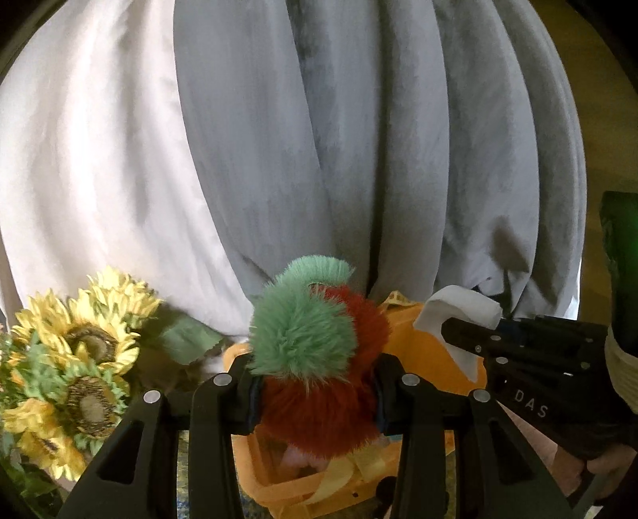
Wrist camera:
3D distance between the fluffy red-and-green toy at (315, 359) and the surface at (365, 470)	12.6 cm
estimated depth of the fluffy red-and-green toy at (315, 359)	7.7 cm
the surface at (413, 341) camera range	34.7 cm
